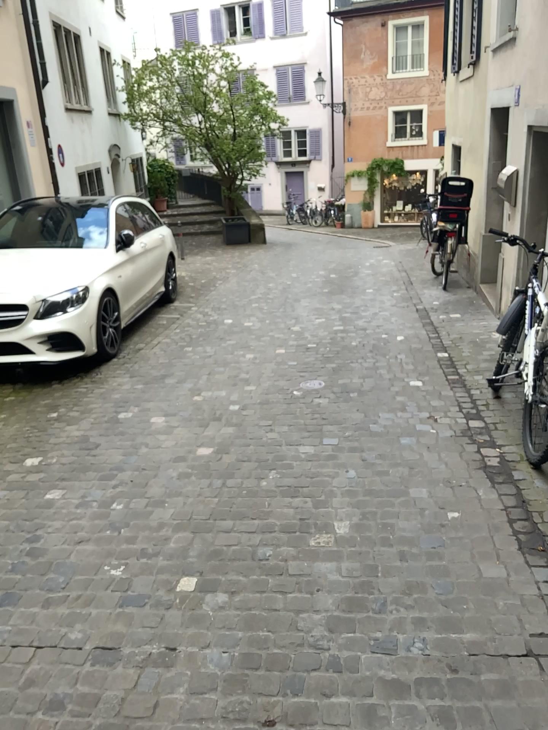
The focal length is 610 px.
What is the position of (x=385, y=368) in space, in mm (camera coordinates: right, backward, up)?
(909, -4938, -88)

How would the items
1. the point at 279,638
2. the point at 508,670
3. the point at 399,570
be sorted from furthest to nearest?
the point at 399,570, the point at 279,638, the point at 508,670

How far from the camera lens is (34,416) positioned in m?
4.40

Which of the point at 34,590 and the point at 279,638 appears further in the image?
the point at 34,590

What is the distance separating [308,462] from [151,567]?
45.5 inches

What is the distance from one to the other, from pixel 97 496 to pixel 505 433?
2.32 m

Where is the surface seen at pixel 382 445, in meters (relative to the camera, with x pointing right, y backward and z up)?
(0.64, -3.55, -0.51)

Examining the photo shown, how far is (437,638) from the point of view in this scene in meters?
2.06

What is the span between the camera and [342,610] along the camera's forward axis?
7.28ft

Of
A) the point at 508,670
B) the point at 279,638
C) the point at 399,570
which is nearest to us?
the point at 508,670

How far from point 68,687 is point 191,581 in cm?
61

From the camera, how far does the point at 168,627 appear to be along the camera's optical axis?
7.19 ft

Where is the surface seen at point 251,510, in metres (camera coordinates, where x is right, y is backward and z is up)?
(-0.10, -2.94, -0.74)

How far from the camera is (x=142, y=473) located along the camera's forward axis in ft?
11.1

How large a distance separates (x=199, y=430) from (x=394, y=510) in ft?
4.98

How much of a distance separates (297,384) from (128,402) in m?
1.27

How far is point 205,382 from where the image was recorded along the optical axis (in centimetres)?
485

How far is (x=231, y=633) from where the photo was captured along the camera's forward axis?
84.4 inches

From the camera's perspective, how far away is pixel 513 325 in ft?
11.9

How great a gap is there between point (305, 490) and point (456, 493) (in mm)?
739

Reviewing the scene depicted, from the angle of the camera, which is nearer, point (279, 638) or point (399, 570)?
point (279, 638)

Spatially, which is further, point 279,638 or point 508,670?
point 279,638

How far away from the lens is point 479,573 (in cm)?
238
